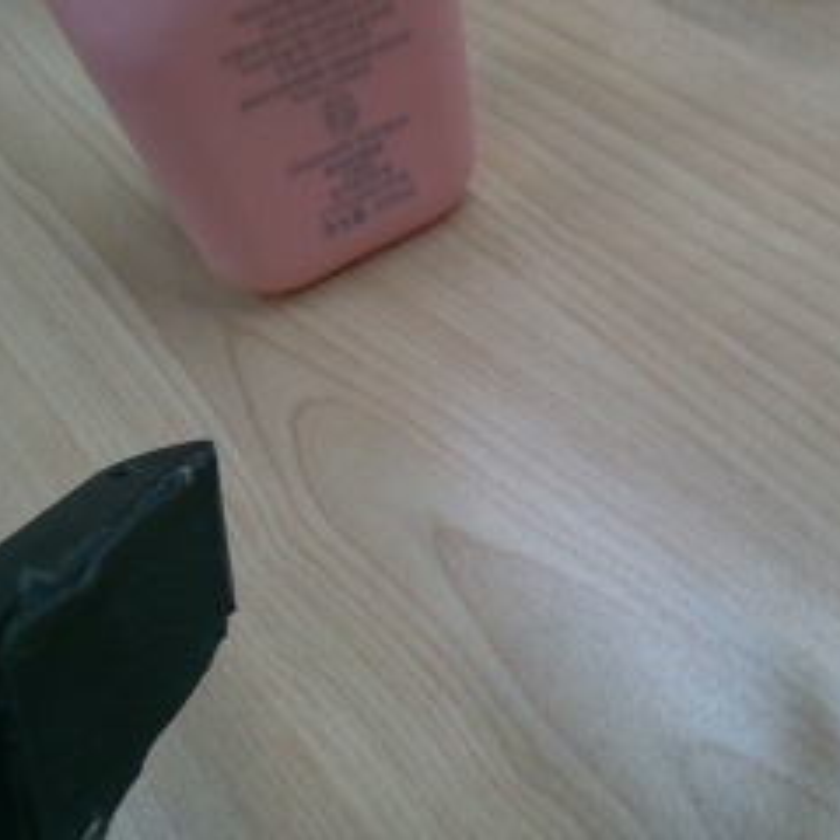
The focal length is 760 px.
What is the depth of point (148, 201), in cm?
19.6
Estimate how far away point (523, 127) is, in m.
0.205
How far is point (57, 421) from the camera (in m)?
0.161
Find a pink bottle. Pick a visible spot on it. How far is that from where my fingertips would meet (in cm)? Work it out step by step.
Where the fingertips would meet: at (594, 463), depth ≈ 11.2 cm
Pink bottle: at (285, 99), depth ≈ 13.6 cm
Ahead = object depth − fingertip depth = 13.6 − 11.2 = 2.4 cm
Right of the fingertips ≈ -5.4 cm
Down from the fingertips ≈ -6.4 cm
Total distance = √(ahead² + right² + down²) = √(2.4² + (-5.4)² + (-6.4)²) = 8.7 cm
